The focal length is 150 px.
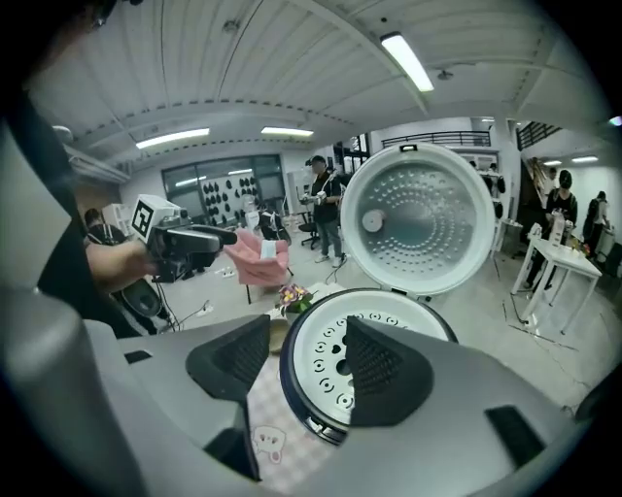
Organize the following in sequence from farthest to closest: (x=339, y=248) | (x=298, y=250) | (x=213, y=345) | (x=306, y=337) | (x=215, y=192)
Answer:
(x=215, y=192), (x=298, y=250), (x=339, y=248), (x=306, y=337), (x=213, y=345)

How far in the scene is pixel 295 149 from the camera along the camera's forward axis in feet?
14.24

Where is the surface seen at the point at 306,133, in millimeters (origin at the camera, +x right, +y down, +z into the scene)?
(-86, -2586, 2881)

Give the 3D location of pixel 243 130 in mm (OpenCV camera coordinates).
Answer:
(-1548, -2681, 2705)

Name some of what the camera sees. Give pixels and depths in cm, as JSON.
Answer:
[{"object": "tray", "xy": [326, 354], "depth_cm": 20.0}]

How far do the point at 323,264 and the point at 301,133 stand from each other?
2.90 m

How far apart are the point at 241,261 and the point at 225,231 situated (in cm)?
137.8

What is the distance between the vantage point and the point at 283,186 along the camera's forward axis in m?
4.70

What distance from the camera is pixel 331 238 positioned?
7.440 ft

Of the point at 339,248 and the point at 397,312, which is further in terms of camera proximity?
the point at 339,248

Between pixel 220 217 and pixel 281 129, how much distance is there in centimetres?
295.1

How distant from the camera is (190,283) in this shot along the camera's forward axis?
95.99 inches

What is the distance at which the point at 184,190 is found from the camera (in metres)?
3.11

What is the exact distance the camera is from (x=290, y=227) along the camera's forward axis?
4369 millimetres

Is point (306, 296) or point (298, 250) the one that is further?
point (298, 250)

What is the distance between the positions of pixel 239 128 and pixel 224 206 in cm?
218.7

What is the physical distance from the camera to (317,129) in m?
3.29

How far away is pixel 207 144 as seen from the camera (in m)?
2.88
